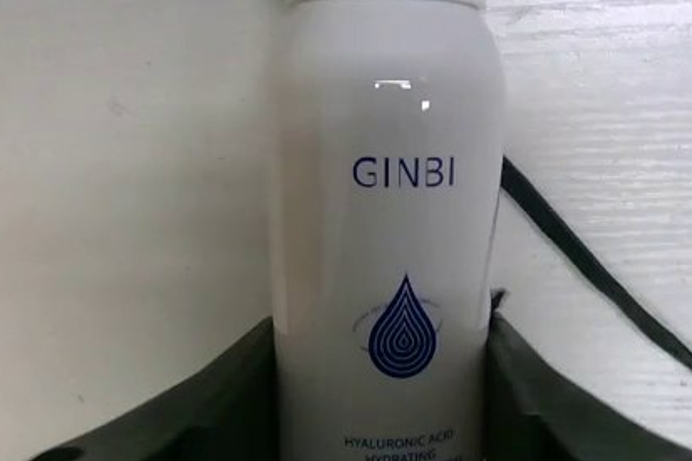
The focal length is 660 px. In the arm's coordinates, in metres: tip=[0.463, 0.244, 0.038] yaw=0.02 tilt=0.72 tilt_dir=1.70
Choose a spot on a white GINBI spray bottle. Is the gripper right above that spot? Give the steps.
White GINBI spray bottle: at (389, 173)
Going straight down, the gripper lands at: (385, 328)
Offset right in the image ~ 0.007 m
Offset up in the image ~ 0.037 m
Image right, in the arm's axes = (cos(yaw), sin(yaw)) = (cos(0.02), sin(0.02)) = (1.000, 0.020)
Image up, in the arm's axes = (-sin(yaw), cos(yaw)) = (-0.020, 1.000)
Move = offset right * image right + offset up * image up = 0.007 * (1.000, 0.020) + 0.037 * (-0.020, 1.000) = (0.006, 0.037) m
Goal = tip + move = (0.463, 0.244) + (0.006, 0.037) = (0.469, 0.281) m
Length of the move = sqrt(0.006**2 + 0.037**2) = 0.037 m
Lined up (within 0.02 m)? 0.037 >= 0.02, so no
